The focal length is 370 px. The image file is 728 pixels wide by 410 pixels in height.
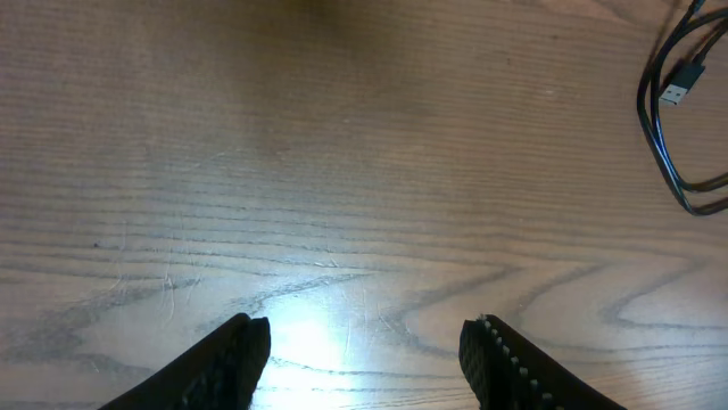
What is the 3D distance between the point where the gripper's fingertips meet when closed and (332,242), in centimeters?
14.4

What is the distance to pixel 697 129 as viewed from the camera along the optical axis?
29.5cm

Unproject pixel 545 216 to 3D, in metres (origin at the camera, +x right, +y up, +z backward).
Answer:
(0.133, -0.008, -0.274)

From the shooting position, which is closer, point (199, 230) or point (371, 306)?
point (199, 230)

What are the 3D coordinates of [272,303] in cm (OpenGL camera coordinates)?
(-6.0, -6.2, -23.5)

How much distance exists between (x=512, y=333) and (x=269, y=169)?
0.17 m

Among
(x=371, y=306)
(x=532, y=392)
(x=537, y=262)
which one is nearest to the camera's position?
(x=532, y=392)

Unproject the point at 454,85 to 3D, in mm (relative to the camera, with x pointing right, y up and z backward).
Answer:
(57, 77, -238)

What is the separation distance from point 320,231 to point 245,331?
14.9 cm

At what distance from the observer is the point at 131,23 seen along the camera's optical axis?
0.19m

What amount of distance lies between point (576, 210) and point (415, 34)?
0.581ft

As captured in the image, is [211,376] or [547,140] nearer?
[211,376]

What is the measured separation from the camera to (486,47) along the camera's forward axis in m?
0.24

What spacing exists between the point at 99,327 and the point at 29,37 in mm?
157

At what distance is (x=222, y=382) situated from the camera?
7.3 cm

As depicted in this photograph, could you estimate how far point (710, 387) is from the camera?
0.35m

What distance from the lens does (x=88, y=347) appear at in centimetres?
21.2

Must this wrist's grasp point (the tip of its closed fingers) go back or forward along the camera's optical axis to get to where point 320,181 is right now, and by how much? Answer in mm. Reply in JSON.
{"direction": "forward", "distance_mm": 133}

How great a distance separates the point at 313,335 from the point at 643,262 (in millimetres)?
277

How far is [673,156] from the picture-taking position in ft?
0.97

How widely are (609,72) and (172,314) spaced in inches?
13.29

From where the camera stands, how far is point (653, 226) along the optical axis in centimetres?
30.2

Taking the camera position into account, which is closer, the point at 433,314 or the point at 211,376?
the point at 211,376

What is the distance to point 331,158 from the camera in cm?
22.7

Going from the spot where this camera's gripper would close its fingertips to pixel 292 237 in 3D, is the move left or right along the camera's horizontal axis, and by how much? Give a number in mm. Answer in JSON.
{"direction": "left", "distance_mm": 45}

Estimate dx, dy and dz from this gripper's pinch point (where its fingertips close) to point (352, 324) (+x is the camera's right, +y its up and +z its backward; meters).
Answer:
(-0.009, -0.046, -0.156)

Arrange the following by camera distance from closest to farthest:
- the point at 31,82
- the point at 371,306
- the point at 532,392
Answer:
the point at 532,392, the point at 31,82, the point at 371,306
